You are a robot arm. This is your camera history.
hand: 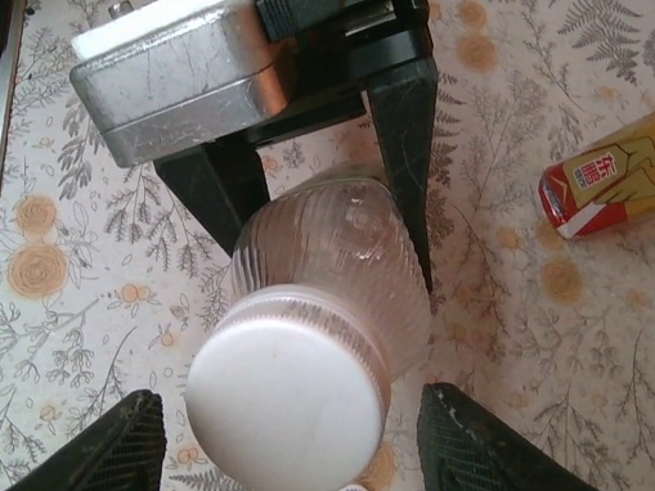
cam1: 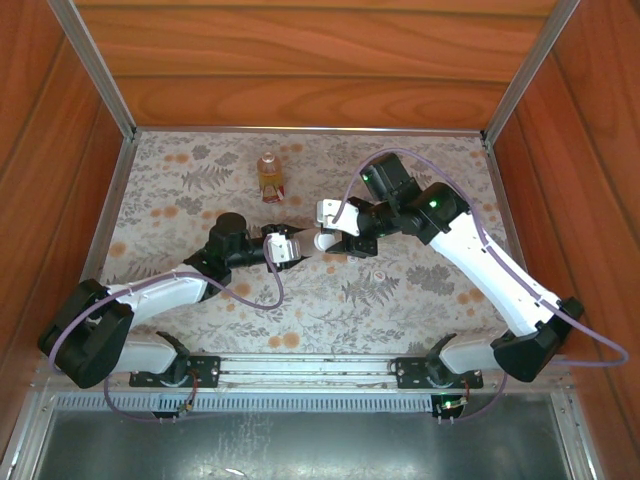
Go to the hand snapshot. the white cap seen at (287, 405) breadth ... 37mm
